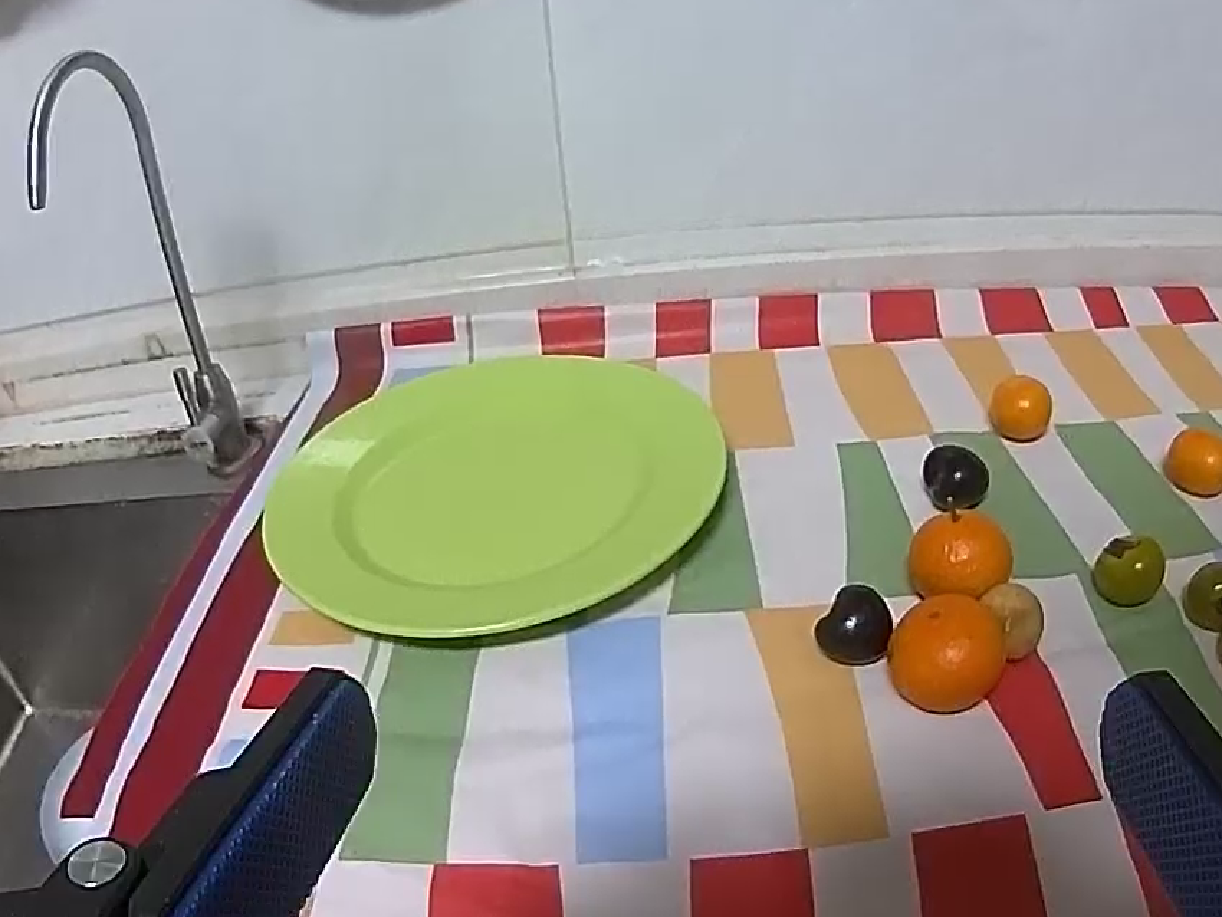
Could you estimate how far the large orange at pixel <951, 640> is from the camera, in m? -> around 0.278 m
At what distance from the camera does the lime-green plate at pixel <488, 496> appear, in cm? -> around 40.0 cm
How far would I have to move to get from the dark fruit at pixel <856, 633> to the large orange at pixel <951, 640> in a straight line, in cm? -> around 3.7 cm
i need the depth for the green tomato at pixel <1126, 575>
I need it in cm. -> around 31.5 cm
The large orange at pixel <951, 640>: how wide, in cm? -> around 4.1 cm
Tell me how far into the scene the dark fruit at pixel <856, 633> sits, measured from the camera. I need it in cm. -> around 30.1 cm
